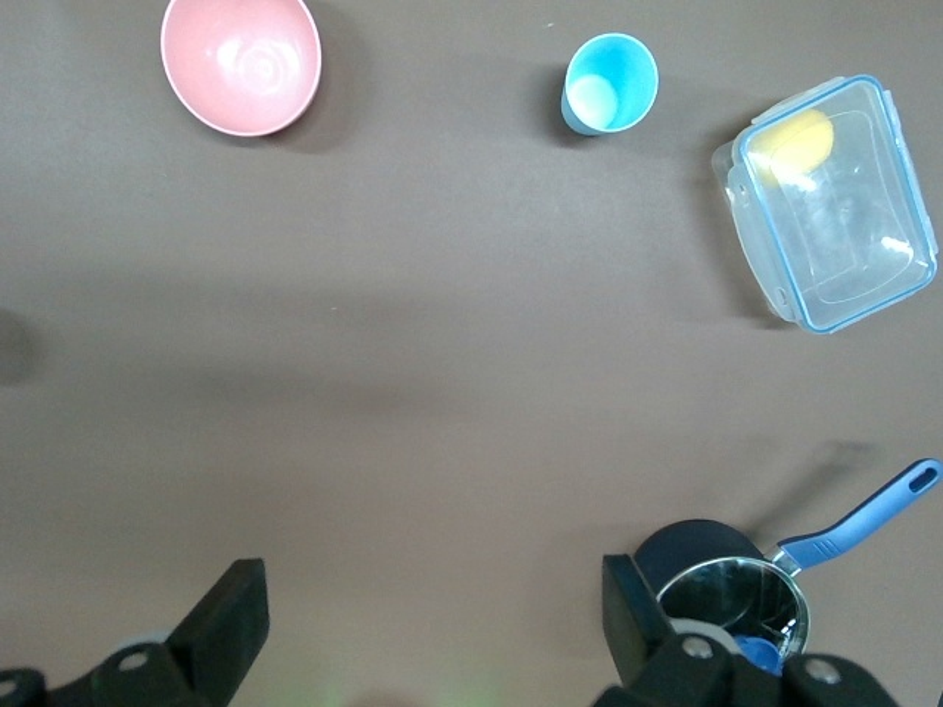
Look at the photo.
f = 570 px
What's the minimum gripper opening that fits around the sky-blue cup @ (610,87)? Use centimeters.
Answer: 8.2 centimeters
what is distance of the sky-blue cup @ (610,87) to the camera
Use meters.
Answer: 0.530 meters
